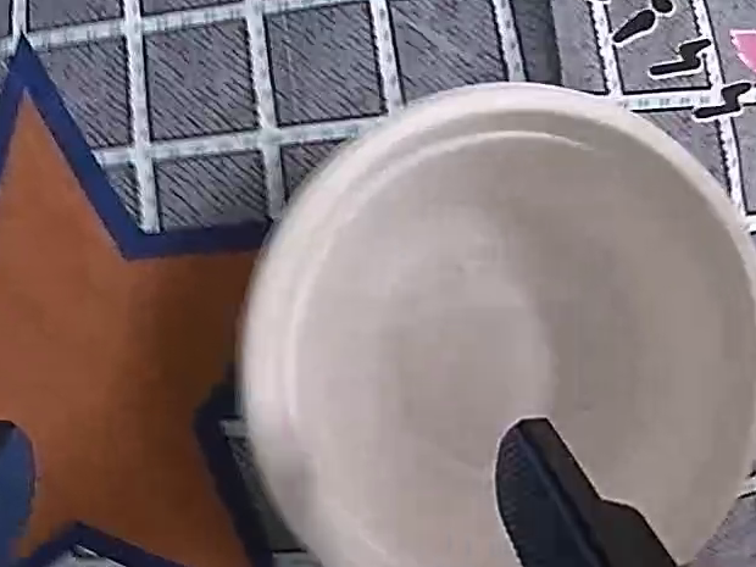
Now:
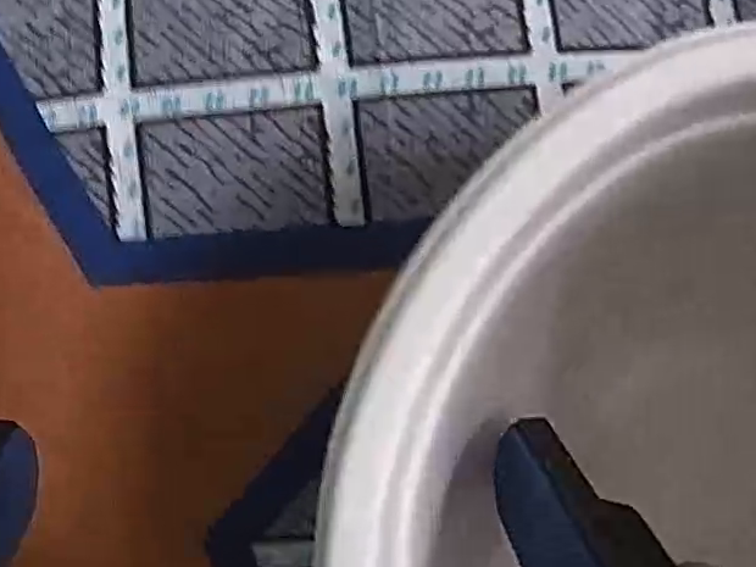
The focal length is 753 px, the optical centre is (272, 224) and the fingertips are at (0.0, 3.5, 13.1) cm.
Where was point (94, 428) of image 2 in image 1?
[123, 353]
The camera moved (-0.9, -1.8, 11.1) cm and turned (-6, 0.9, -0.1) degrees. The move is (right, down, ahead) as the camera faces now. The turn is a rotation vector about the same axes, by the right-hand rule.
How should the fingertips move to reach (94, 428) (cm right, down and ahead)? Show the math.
In image 1: (123, 353)
Lens distortion: small
Without the rotation = (123, 353) rotated by (6, -0.9, 0.1) degrees = (112, 273)
Parallax in y = 273 − 428 = -155 px
Pixels from centre = 273 − 224 = 49 px
Depth = (focal length × move down − pixels from centre × move ahead) ÷ parallax = (753 × (-1.8) − 49 × 11.1) ÷ (-155) = (-1355.4 − 543.9) ÷ (-155) = -1899.3 ÷ (-155) = 12.3 cm
Right of the camera ≈ -3.0 cm
Down from the camera ≈ 3.5 cm
Offset = (right, down, depth) − fingertips = (-3.0, 3.5, 12.3) − (0.0, 3.5, 13.1) = (-3.0, 0.0, -0.8) cm
Between the fingers? maybe
